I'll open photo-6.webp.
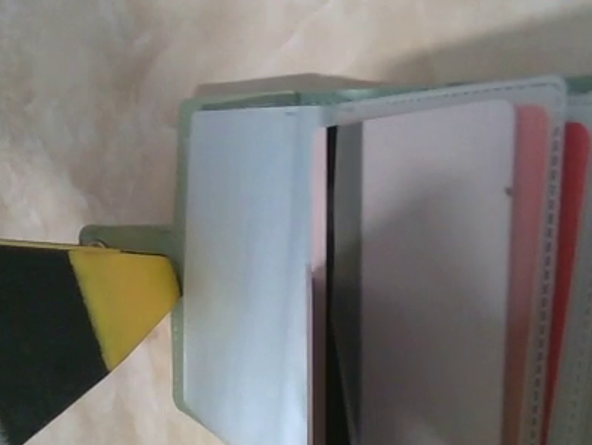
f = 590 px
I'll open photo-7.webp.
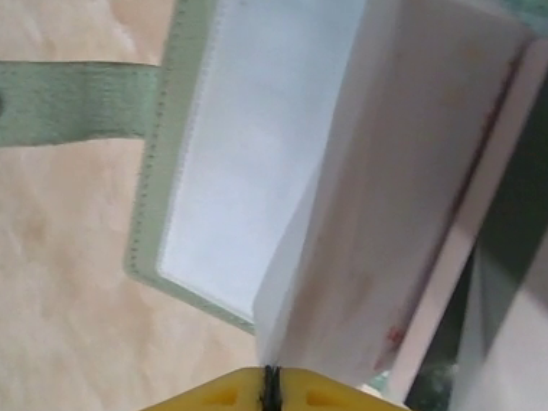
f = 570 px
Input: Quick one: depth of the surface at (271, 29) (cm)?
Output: Maybe 12.8 centimeters.
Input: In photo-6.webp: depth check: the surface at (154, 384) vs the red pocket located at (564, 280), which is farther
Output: The surface at (154, 384) is deeper.
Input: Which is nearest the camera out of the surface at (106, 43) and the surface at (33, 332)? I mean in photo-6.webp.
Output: I'd say the surface at (33, 332).
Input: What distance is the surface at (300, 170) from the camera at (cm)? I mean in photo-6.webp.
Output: Estimated at 14.2 centimeters.
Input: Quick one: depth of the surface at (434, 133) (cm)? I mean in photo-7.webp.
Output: I'd estimate 11.0 centimeters.
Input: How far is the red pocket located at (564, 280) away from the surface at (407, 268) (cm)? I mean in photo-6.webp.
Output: approx 2.8 centimeters
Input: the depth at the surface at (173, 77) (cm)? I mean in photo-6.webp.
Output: About 20.8 centimeters from the camera.
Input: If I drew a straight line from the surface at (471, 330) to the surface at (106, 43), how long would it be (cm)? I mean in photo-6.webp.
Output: 20.8 centimeters
